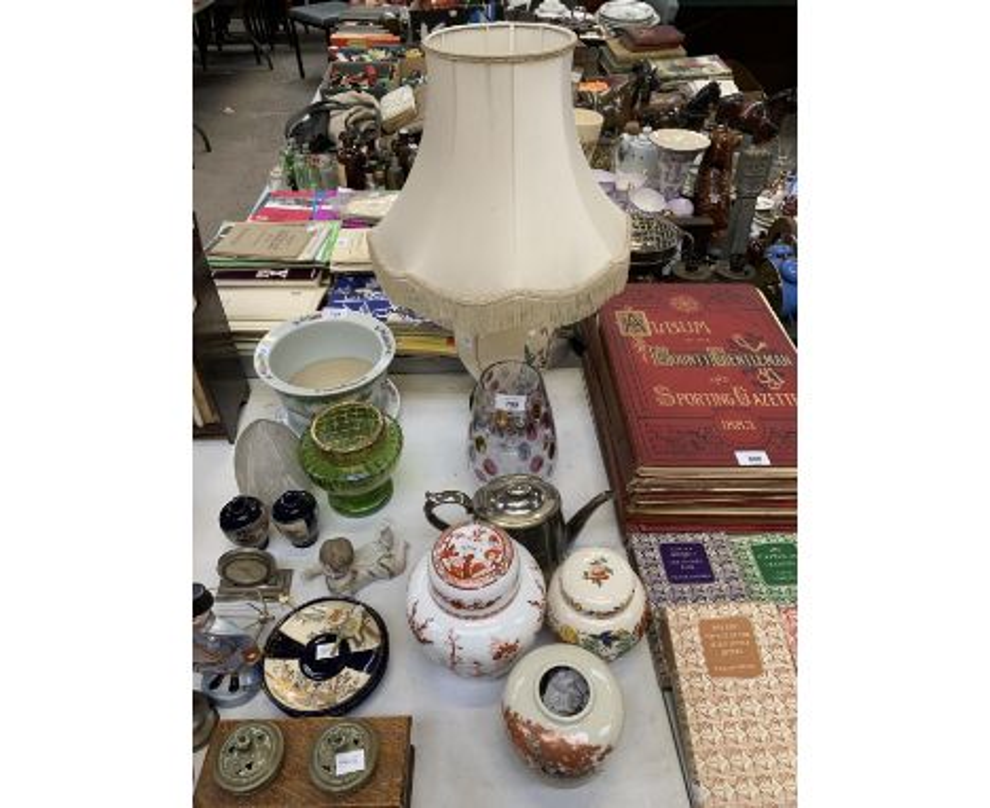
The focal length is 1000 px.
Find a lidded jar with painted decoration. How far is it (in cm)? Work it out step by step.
Position in the image: (477, 599)
Endpoints: (474, 675), (479, 523)
Apparent size = sqrt((479 - 474)^2 + (675 - 523)^2) = 152 px
Real size: about 18.7 cm
Distance from the camera = focal length * real size / apparent size = 1000 * 18.7 / 152 = 123.0 cm
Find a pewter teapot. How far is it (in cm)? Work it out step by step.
Position in the image: (521, 515)
Endpoints: (426, 496), (582, 525)
Apparent size = sqrt((582 - 426)^2 + (525 - 496)^2) = 159 px
Real size: about 21.6 cm
Distance from the camera = focal length * real size / apparent size = 1000 * 21.6 / 159 = 135.8 cm
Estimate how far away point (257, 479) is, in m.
1.519
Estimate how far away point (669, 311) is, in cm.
171.4
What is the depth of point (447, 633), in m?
1.227
